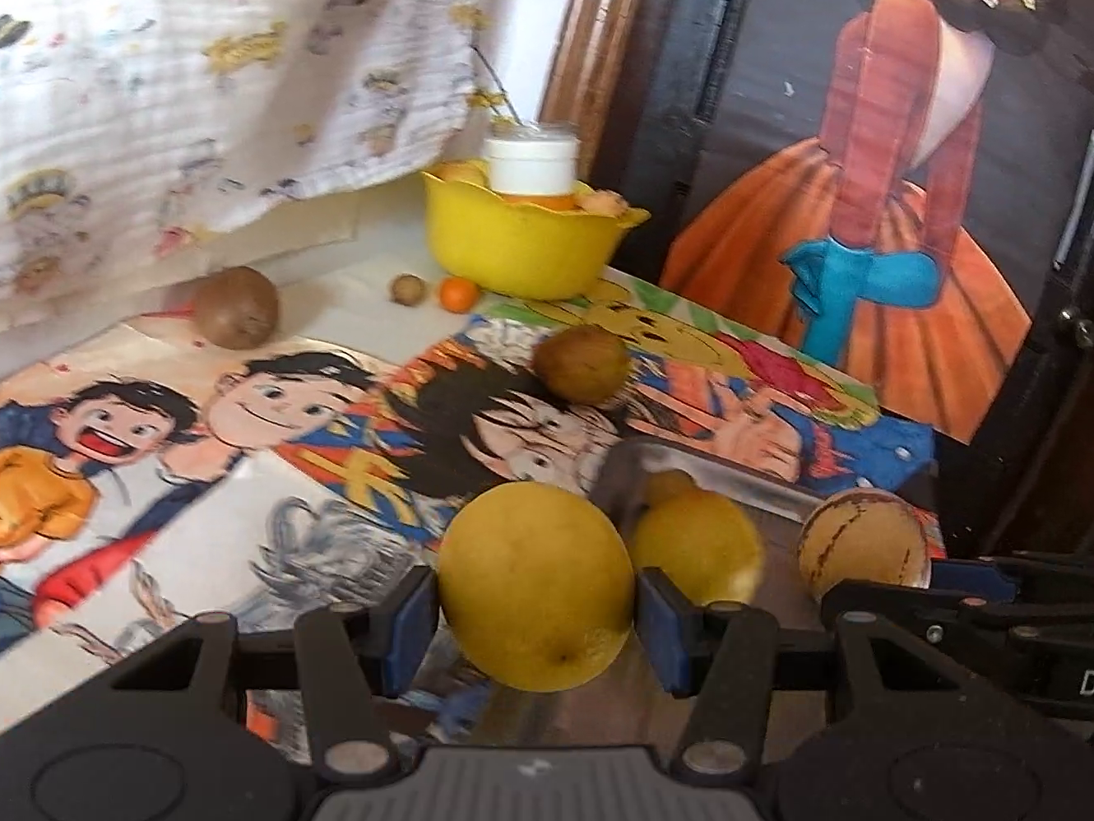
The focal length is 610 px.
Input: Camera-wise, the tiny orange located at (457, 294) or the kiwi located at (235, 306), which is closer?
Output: The kiwi, by the look of it.
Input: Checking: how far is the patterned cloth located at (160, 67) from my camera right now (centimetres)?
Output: 20.3 cm or so.
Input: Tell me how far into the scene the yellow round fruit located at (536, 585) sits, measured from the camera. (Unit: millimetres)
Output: Estimated at 139 mm.
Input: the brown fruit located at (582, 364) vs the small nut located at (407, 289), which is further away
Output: That would be the small nut.
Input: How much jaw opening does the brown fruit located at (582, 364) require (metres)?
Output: Looks like 0.056 m.
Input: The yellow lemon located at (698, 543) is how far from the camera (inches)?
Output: Depth: 9.1 in.
